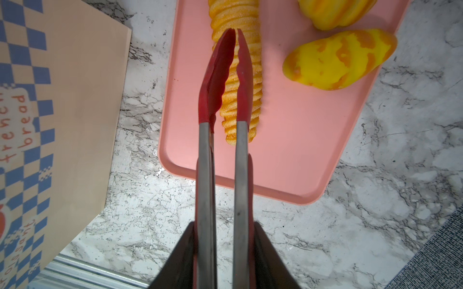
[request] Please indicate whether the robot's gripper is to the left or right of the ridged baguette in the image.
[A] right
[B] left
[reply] [B]
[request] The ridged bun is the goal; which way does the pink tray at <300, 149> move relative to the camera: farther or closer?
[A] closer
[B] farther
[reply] [A]
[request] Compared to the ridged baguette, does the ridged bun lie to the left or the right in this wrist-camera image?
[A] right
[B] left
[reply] [A]
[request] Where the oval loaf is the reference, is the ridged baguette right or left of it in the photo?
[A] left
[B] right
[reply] [A]
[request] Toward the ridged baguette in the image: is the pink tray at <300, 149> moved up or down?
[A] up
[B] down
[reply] [A]
